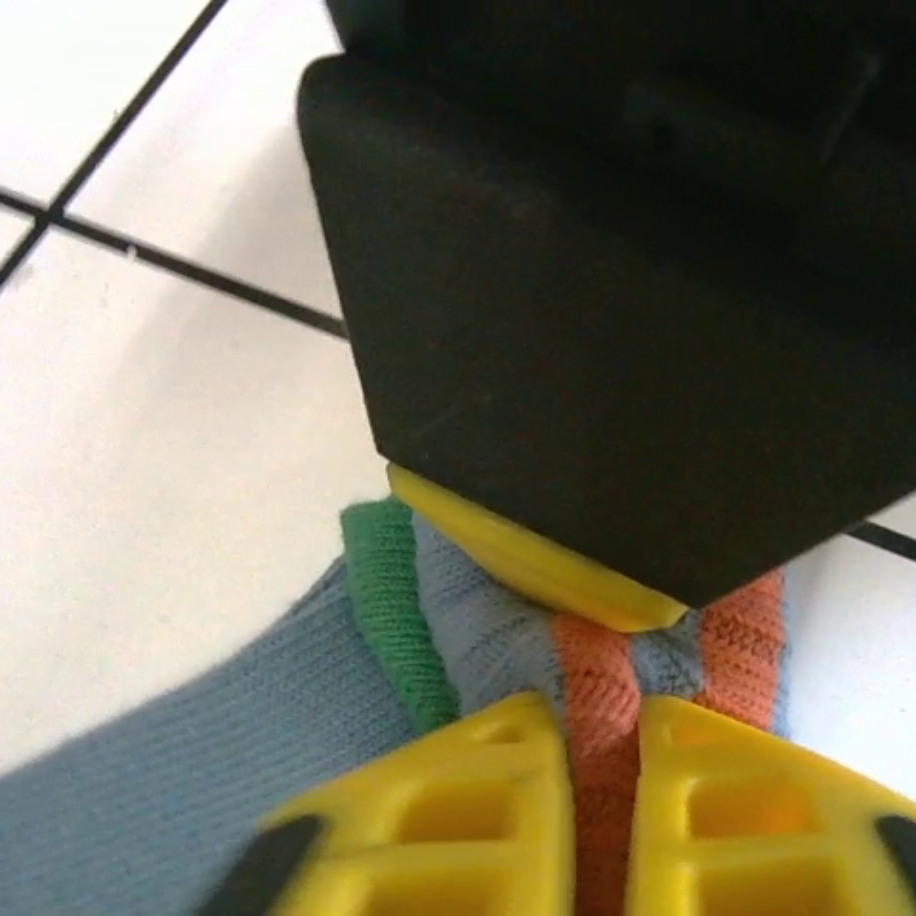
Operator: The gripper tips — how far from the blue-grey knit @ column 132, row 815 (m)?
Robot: 0.075 metres
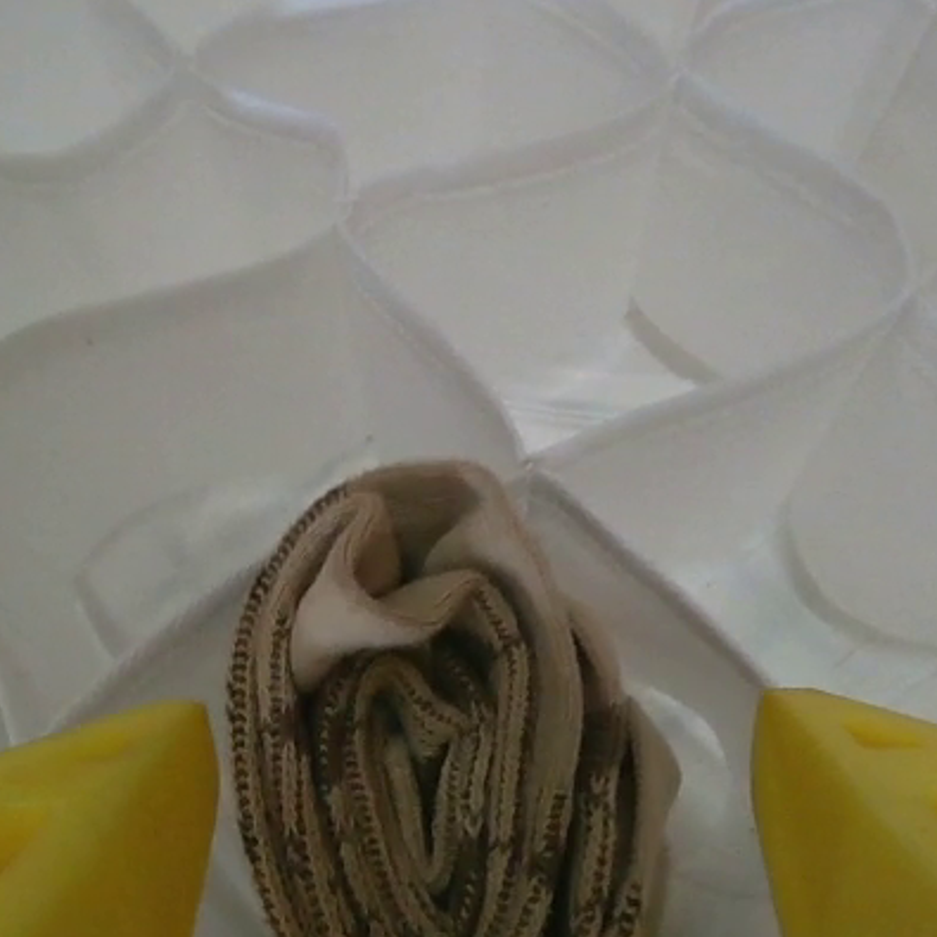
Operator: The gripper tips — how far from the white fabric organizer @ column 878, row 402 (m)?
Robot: 0.193 metres
